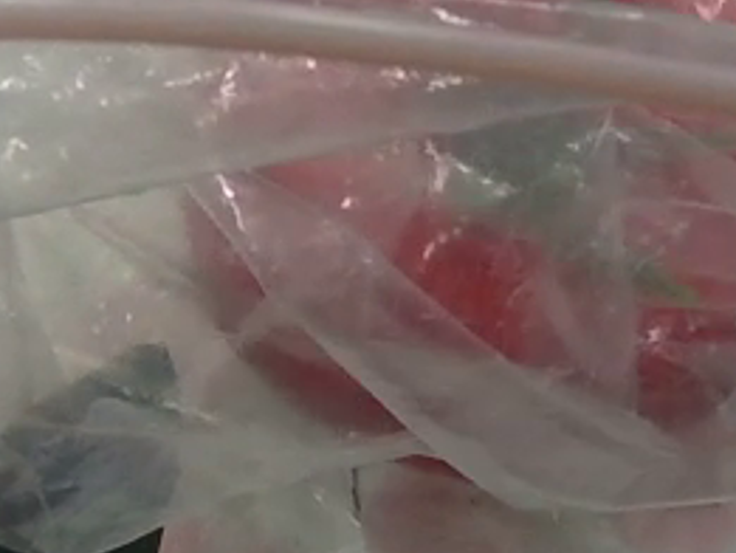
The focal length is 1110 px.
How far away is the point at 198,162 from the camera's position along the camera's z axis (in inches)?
6.94

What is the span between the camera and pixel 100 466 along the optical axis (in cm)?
12.4

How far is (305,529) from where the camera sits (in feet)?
0.600

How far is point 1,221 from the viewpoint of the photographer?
18.8 cm

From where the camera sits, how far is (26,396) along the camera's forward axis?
0.188 metres

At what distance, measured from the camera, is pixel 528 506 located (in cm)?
17.5

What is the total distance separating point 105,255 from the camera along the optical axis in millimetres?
186

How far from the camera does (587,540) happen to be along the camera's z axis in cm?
17.8

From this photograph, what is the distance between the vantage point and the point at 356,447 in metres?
0.176
